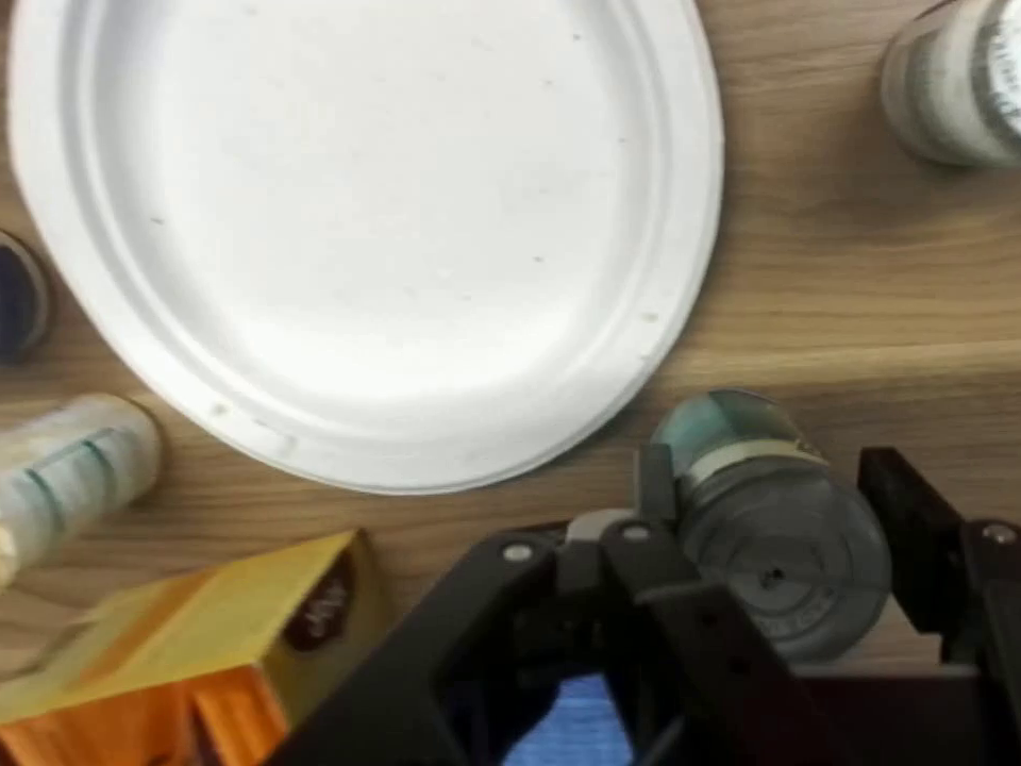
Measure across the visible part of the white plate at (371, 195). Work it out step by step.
Physical size: about 21.4 cm
Opposite edges: (50, 246), (710, 246)
Apparent size = 710 - 50 = 660 px
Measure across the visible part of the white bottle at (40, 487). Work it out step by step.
Physical size: about 3.9 cm
Opposite edges: (16, 429), (63, 541)
Apparent size = sqrt((63 - 16)^2 + (541 - 429)^2) = 121 px
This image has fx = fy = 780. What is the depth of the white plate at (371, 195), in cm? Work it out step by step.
Depth = focal length * physical size / apparent size = 780 * 21.4 / 660 = 25.3 cm
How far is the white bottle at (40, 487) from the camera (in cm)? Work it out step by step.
Depth = focal length * physical size / apparent size = 780 * 3.9 / 121 = 25.1 cm
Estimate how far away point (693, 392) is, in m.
0.273
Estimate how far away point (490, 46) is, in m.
0.241
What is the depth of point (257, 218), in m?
0.263
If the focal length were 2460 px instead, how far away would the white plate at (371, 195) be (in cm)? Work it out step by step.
Depth = focal length * physical size / apparent size = 2460 * 21.4 / 660 = 79.8 cm
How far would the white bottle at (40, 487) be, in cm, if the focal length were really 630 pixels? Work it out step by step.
Depth = focal length * physical size / apparent size = 630 * 3.9 / 121 = 20.3 cm
